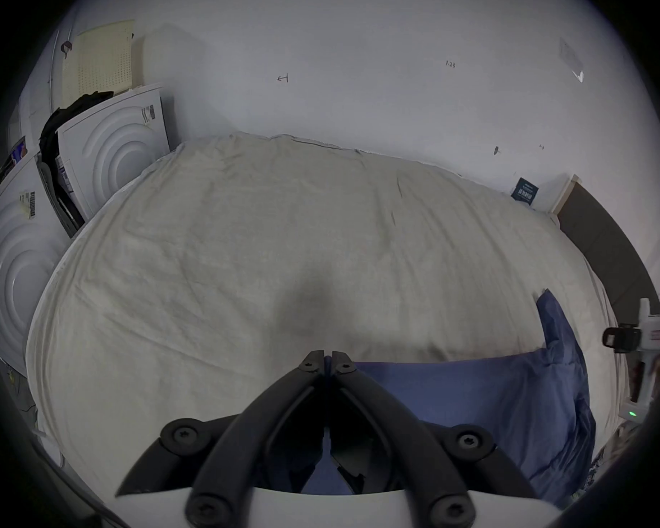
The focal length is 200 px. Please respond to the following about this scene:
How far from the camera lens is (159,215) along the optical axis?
0.323 meters

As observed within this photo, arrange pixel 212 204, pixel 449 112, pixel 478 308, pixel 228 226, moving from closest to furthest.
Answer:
pixel 478 308 < pixel 228 226 < pixel 212 204 < pixel 449 112

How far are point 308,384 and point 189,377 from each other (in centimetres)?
18.6

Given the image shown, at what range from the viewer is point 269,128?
756mm

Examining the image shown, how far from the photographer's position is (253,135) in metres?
0.696

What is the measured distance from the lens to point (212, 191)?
39.0 cm

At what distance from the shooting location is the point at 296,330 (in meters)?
0.224

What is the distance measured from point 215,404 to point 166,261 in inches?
8.97

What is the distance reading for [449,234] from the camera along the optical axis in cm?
38.9

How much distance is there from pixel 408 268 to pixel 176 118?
1276mm

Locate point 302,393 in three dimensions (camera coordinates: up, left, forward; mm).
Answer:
(-51, 11, 71)

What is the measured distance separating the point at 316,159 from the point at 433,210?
14.38 inches

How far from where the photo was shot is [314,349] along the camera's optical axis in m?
0.212

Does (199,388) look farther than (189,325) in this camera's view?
No

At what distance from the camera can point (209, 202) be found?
1.187ft

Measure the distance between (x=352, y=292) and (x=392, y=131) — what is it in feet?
2.504

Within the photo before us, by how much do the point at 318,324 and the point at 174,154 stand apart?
0.801 m

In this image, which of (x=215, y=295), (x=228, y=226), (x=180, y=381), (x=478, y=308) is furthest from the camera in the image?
(x=228, y=226)

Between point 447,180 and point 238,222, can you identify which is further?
point 447,180

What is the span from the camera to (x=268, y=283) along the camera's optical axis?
260mm

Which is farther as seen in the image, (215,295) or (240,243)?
(240,243)

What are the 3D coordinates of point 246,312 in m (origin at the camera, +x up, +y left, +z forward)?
(-0.058, 0.100, 0.230)

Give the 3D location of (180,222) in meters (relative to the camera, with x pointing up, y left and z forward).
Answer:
(0.077, 0.283, 0.315)
